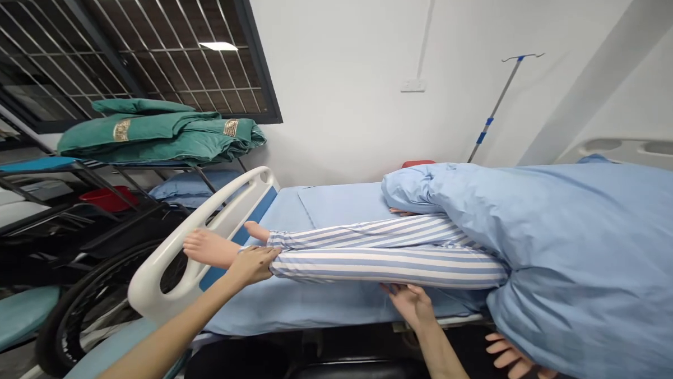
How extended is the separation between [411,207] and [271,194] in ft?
2.585

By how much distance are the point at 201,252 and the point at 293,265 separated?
19.5cm

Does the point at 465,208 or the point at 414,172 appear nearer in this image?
the point at 465,208

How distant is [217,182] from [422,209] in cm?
161.1

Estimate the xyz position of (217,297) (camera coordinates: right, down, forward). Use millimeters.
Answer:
(-207, 248, 317)

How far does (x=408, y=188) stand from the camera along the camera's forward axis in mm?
733

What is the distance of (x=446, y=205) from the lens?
57.3cm

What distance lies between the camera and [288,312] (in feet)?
1.619

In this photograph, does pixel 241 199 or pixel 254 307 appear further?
pixel 241 199

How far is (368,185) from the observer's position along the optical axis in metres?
1.175

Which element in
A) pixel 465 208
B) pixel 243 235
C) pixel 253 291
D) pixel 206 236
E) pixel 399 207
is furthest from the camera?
pixel 399 207

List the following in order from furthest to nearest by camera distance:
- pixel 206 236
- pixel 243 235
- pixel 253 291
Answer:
pixel 243 235
pixel 253 291
pixel 206 236

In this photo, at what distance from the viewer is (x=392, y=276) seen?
0.385 metres

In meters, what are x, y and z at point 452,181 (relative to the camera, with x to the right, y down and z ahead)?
(0.411, -0.037, 0.585)

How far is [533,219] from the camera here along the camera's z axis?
0.365 meters

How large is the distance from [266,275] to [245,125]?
45.99 inches

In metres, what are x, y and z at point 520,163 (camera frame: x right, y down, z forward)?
(1.472, -0.275, 1.291)

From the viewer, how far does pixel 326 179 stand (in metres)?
1.463

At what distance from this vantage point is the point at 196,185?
4.536ft

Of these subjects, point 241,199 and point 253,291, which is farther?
point 241,199

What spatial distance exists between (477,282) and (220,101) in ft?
6.533

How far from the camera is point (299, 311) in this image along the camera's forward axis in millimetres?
492

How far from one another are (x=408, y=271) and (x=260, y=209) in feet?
2.563
